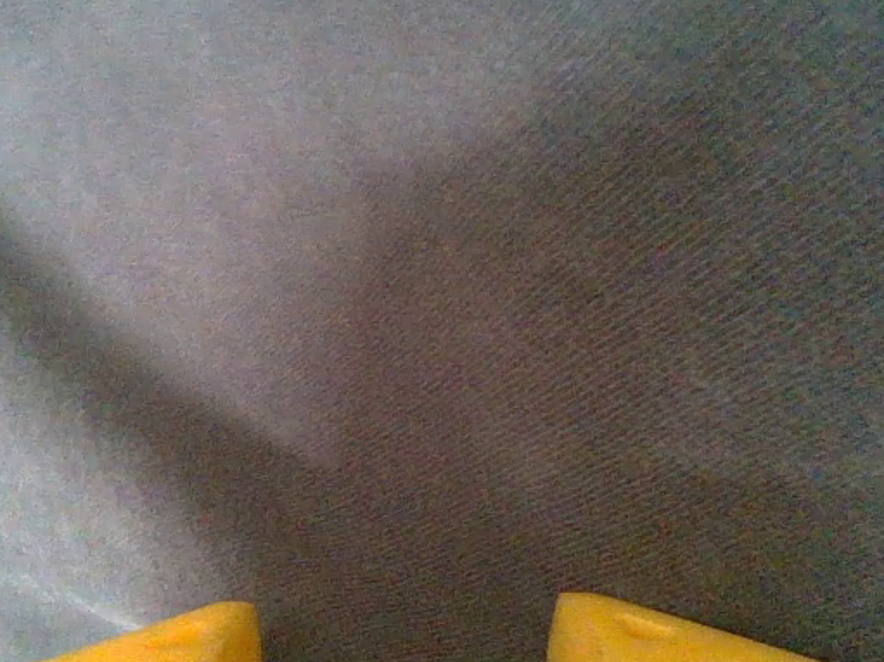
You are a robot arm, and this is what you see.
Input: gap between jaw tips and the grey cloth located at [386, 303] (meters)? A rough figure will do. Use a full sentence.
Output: Right now, the grey cloth located at [386, 303] is 0.05 meters from the gripper tips.
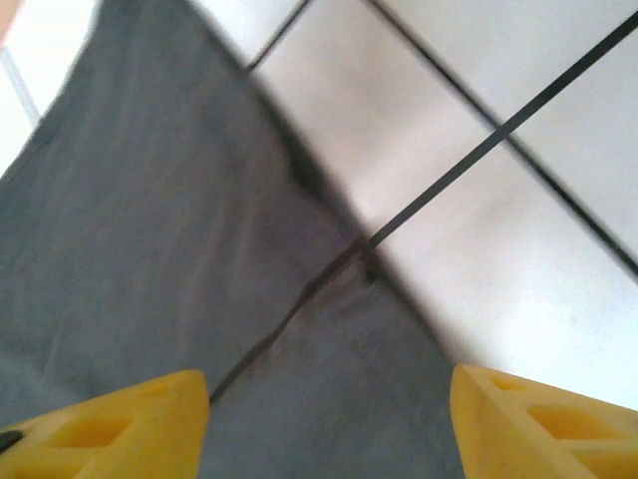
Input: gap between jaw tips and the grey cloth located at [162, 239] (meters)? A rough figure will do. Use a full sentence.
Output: Right now, the grey cloth located at [162, 239] is 0.15 meters from the gripper tips.
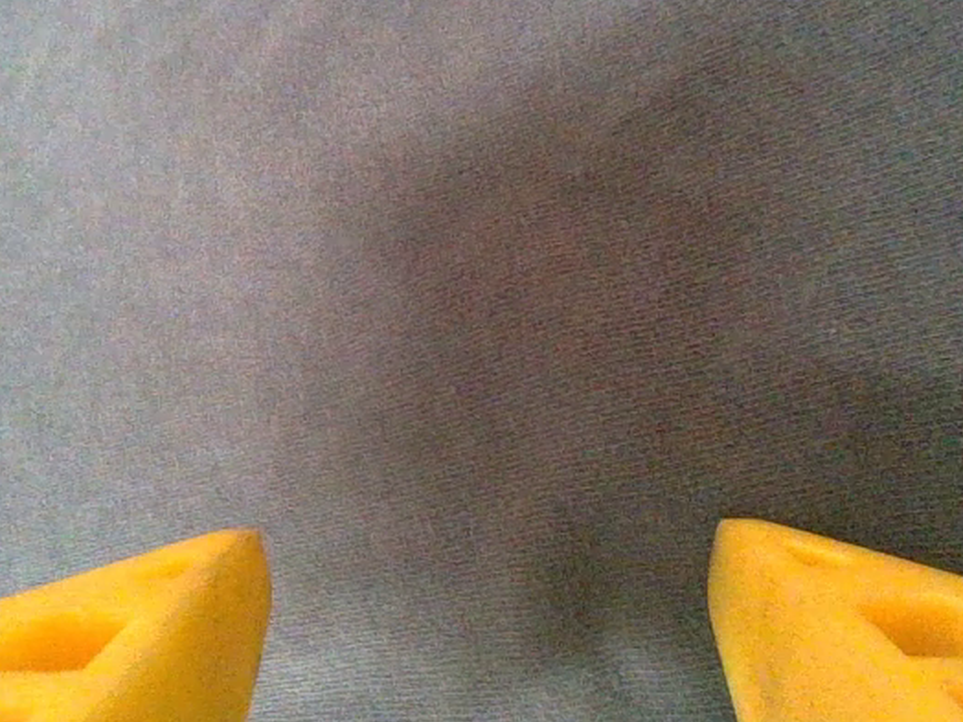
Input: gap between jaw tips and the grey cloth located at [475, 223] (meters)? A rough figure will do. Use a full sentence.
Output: Right now, the grey cloth located at [475, 223] is 0.05 meters from the gripper tips.
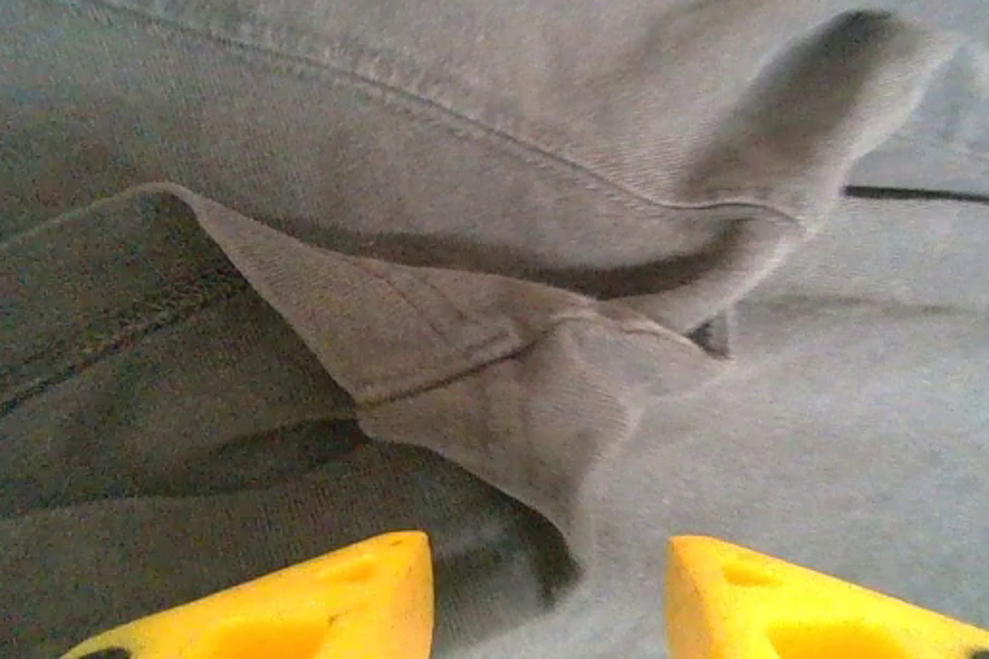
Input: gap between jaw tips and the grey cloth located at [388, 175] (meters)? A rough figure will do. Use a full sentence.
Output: Right now, the grey cloth located at [388, 175] is 0.07 meters from the gripper tips.
